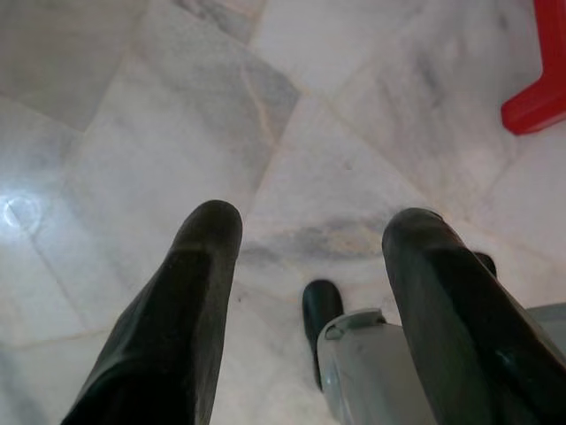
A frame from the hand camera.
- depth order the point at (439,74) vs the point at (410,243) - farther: The point at (439,74)
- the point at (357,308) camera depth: 626 millimetres
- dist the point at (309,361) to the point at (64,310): 444 millimetres
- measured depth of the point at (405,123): 645 millimetres
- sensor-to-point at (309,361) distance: 624 millimetres
